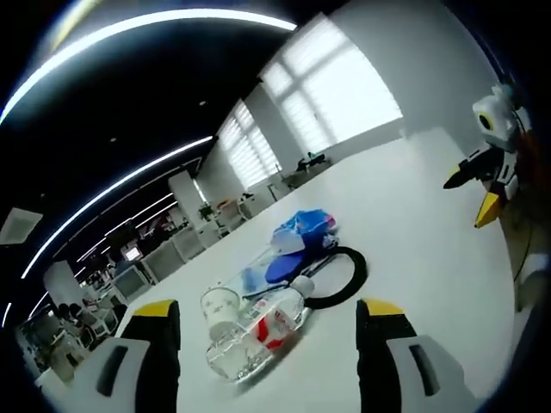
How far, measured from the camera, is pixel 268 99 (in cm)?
276.0

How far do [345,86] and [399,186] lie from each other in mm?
2091

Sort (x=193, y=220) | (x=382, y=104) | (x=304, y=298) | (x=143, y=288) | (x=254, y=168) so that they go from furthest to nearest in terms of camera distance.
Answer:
(x=193, y=220)
(x=254, y=168)
(x=143, y=288)
(x=382, y=104)
(x=304, y=298)

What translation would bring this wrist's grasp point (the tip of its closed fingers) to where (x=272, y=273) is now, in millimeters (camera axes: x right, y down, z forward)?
(4, 61, 240)

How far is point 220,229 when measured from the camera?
3.11 m

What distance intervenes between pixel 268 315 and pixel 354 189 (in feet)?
1.95

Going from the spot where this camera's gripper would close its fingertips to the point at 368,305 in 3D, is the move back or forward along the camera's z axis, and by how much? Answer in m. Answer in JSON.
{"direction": "back", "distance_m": 0.038}

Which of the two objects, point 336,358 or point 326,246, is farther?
point 326,246

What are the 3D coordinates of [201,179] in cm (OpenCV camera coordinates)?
(-250.2, -139.8, 603.3)

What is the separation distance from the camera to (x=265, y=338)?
0.581 ft

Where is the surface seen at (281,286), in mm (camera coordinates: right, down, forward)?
(17, 122, 316)

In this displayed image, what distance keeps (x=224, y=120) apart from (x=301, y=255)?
4710 millimetres

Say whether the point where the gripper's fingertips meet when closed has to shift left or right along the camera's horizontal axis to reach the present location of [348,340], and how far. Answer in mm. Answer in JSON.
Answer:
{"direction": "right", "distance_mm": 88}

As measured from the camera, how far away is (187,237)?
230.4 centimetres

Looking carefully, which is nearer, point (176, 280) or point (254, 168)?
point (176, 280)

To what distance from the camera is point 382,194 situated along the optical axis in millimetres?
464

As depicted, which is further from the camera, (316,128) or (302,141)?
(302,141)

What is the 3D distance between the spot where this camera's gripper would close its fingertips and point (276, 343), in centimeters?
11.6

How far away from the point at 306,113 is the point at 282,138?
0.71m

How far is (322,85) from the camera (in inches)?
75.80

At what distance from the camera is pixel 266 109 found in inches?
114.74

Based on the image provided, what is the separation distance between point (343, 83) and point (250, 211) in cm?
267.3

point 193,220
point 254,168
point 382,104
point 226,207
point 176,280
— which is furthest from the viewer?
point 193,220

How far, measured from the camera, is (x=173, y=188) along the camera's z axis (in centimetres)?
519.0

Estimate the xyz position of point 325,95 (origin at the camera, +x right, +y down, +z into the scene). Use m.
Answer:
(0.737, -1.671, 1.991)

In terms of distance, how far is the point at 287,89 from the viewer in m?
2.36

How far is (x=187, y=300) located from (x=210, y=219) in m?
3.01
